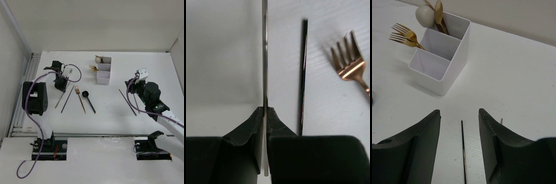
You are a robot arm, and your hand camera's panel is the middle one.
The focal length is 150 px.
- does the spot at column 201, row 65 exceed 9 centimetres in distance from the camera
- Yes.
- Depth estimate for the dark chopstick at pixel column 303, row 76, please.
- Roughly 14.9 centimetres.
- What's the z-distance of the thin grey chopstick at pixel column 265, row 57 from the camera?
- Roughly 13.2 centimetres.
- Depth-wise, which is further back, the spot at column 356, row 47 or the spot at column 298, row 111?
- The spot at column 298, row 111.
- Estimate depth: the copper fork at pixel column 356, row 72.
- Roughly 15.4 centimetres.
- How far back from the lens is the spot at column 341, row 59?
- Roughly 14.3 centimetres.
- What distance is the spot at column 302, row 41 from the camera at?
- Roughly 13.1 centimetres.
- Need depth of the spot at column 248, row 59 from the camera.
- Roughly 13.3 centimetres.
